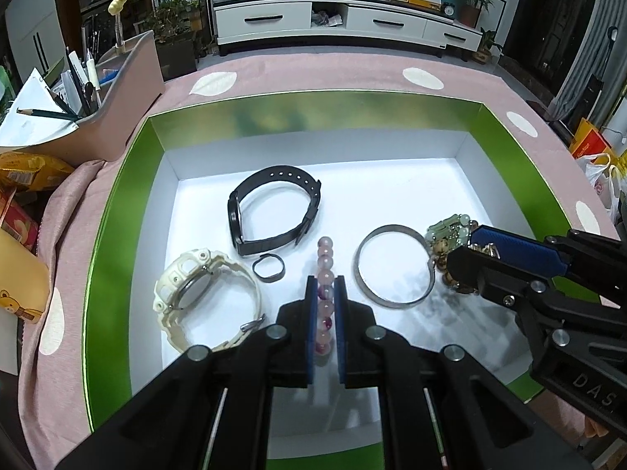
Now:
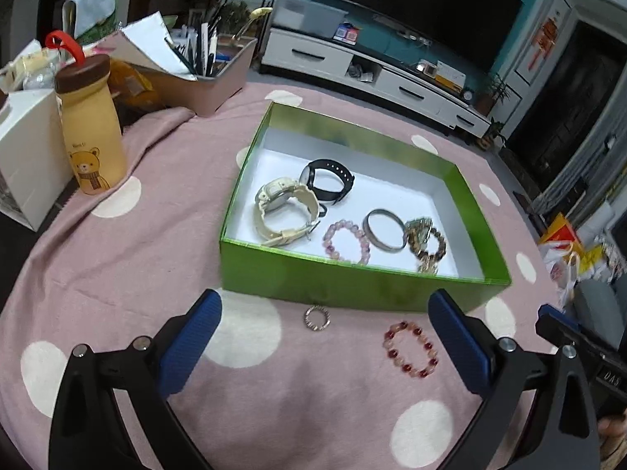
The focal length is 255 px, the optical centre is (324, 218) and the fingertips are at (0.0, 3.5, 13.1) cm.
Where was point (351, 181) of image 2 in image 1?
[317, 190]
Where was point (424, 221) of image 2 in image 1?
[457, 220]
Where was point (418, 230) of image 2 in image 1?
[451, 240]
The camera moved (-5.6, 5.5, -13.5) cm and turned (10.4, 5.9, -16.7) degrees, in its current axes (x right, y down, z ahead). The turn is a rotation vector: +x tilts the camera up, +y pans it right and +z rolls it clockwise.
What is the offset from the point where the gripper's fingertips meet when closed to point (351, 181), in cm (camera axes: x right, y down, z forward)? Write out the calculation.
Same point in image 1: (317, 190)
Lens distortion: small
Corrected for the turn = (317, 190) rotated by (-10.4, -5.9, 16.7) degrees = (293, 231)
Disparity in x = 293 − 351 = -58 px
Pixels from centre = 293 − 324 = -31 px
Depth = (focal length × move right − pixels from centre × move ahead) / disparity = (255 × (-5.6) − (-31) × (-13.5)) / (-58) = (-1428 − 418.5) / (-58) = -1846.5 / (-58) = 31.8 cm
Right of the camera = (x − centre x) × depth / focal length = (351 − 324) × 31.8 / 255 = 3.4 cm
Down from the camera = (y − centre y) × depth / focal length = (181 − 218) × 31.8 / 255 = -4.6 cm
Offset = (right, down, depth) − fingertips = (3.4, -4.6, 31.8) − (0.0, 3.5, 13.1) = (3.4, -8.1, 18.7) cm
If I closed now, would that point be between the fingertips? no
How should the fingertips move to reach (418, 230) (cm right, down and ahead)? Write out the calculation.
Same point in image 1: (451, 240)
Lens distortion: small
Corrected for the turn = (451, 240) rotated by (-10.4, -5.9, 16.7) degrees = (407, 318)
Disparity in y = 318 − 230 = 88 px
Pixels from centre = 318 − 218 = 100 px
Depth = (focal length × move down − pixels from centre × move ahead) / disparity = (255 × 5.5 − 100 × (-13.5)) / 88 = (1402.5 − (-1350)) / 88 = 2752.5 / 88 = 31.3 cm
Right of the camera ≈ 12.1 cm
Down from the camera ≈ 1.6 cm
Offset = (right, down, depth) − fingertips = (12.1, 1.6, 31.3) − (0.0, 3.5, 13.1) = (12.1, -1.9, 18.2) cm
If I closed now, would that point be between the fingertips? no
